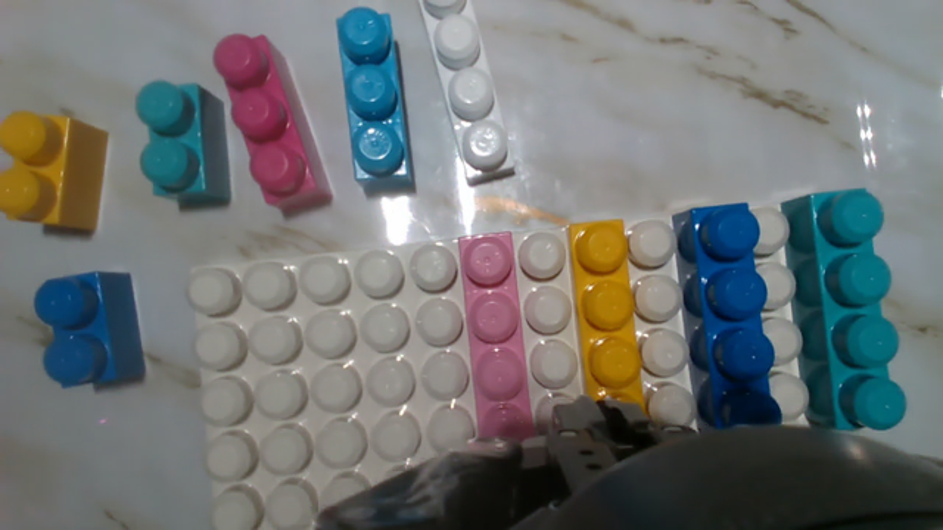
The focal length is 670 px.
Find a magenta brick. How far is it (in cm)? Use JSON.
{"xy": [489, 277], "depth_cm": 37.0}
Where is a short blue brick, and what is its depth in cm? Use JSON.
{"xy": [83, 302], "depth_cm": 36.8}
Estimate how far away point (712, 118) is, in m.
0.424
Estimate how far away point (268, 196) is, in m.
0.384
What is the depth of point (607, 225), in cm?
36.9
